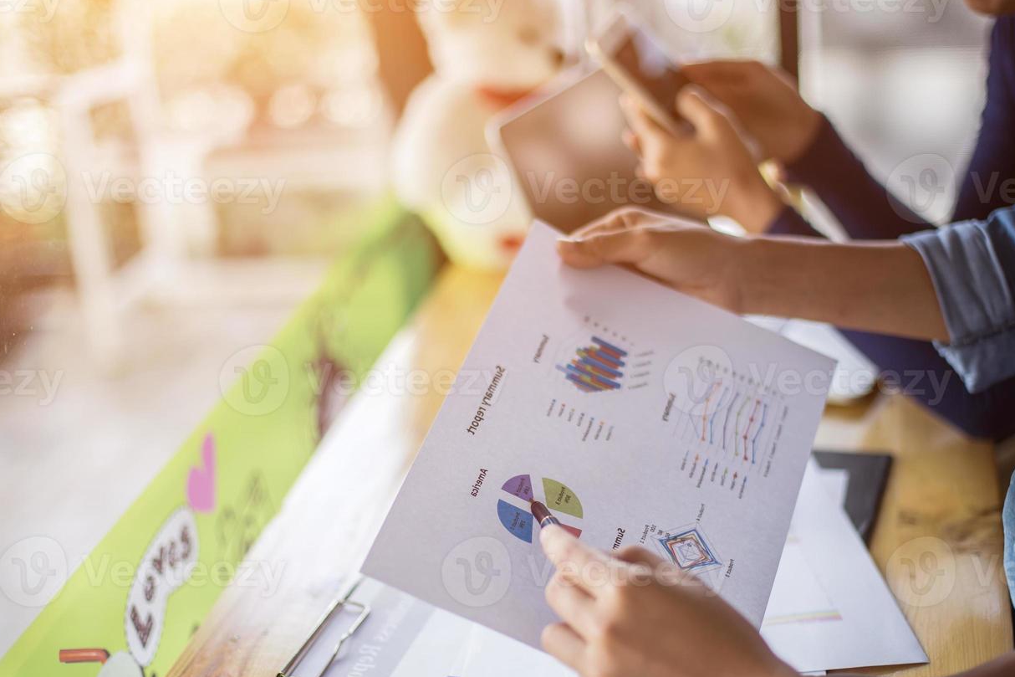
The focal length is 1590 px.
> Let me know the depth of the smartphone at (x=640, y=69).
approximately 1443 mm
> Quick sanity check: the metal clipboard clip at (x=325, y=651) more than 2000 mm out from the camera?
no
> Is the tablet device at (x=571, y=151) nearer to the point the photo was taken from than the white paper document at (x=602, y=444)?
no
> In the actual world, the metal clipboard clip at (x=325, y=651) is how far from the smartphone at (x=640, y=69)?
approximately 622 mm
